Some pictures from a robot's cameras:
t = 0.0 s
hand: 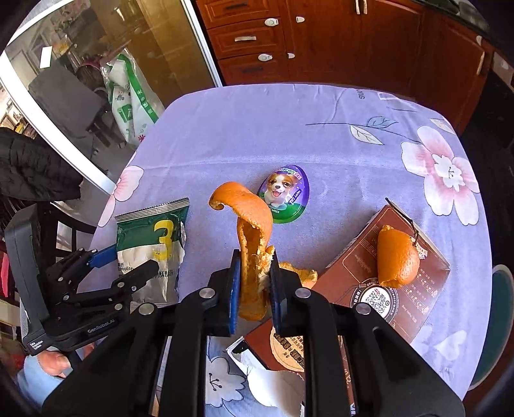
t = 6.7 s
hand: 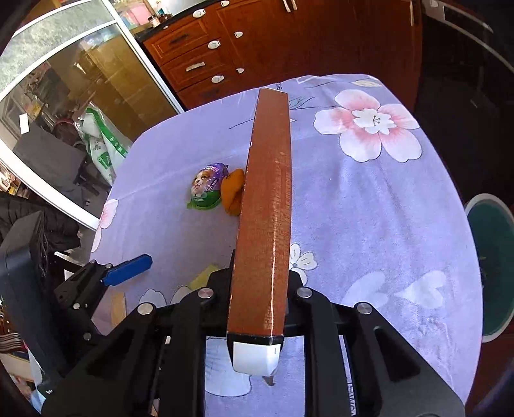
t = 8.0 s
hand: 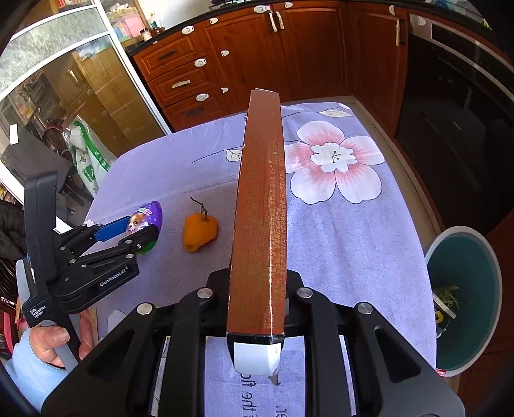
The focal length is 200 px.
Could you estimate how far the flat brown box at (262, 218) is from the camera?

About 3.4 in.

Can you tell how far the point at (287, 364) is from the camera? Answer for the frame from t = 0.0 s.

About 4.0 in.

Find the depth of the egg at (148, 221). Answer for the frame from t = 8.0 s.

About 7.8 in.

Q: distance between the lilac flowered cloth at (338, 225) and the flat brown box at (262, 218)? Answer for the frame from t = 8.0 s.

About 5.5 in.

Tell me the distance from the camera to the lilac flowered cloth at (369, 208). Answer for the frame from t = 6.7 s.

About 6.7 in.

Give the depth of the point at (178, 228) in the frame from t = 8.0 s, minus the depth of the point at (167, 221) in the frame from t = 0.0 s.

2.0 in.

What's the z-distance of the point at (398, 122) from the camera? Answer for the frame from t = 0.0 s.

About 8.7 in.

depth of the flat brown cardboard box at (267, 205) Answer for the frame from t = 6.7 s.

About 3.6 in.

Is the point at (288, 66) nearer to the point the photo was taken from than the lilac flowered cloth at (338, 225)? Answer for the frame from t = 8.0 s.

No.

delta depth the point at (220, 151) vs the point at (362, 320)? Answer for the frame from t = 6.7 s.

About 8.6 in.

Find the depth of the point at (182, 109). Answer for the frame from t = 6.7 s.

About 45.1 in.

